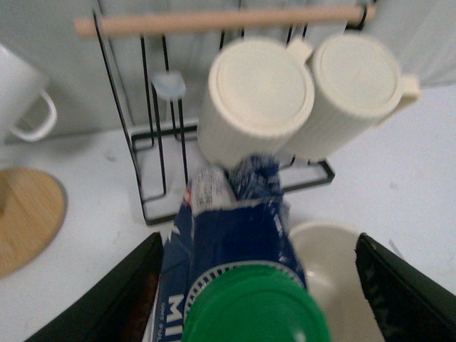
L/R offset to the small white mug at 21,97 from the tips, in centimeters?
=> 16.1 centimeters left to line up with the small white mug at 21,97.
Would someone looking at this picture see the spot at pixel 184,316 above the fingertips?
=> No.
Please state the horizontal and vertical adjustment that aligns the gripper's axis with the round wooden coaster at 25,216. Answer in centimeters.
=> The sideways and vertical offset from the gripper's axis to the round wooden coaster at 25,216 is 20.5 centimeters left and 10.2 centimeters down.
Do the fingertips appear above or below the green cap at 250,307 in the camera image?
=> In the camera image, the fingertips are above the green cap at 250,307.
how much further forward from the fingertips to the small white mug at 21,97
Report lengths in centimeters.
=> Approximately 13.1 centimeters.
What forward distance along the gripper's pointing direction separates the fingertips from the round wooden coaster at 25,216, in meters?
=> About 0.139 meters.
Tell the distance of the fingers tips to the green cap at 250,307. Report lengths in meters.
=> About 0.047 meters from the green cap at 250,307.
